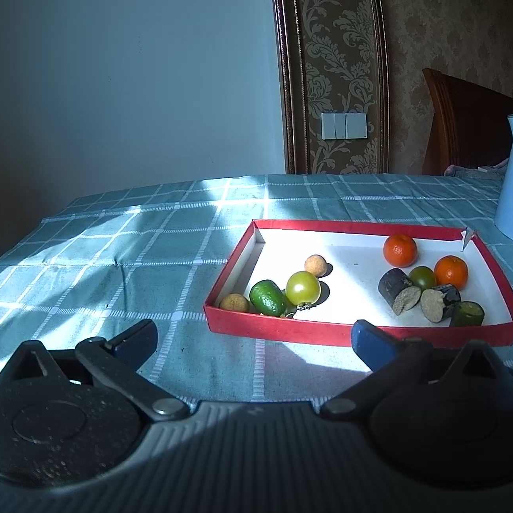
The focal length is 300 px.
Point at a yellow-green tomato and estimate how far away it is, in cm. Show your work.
Location: (303, 289)
Opposite edges: (285, 292), (320, 284)
Span in the image = sqrt((320 - 285)**2 + (292 - 284)**2) = 36 px
Physical span ~ 3.5 cm
Depth = focal length * physical span / span in the image = 300 * 3.5 / 36 = 29.2 cm
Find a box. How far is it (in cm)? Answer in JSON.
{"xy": [272, 250], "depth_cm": 39.4}
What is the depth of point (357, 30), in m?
0.737
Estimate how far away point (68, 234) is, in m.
0.512
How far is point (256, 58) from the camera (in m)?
0.771
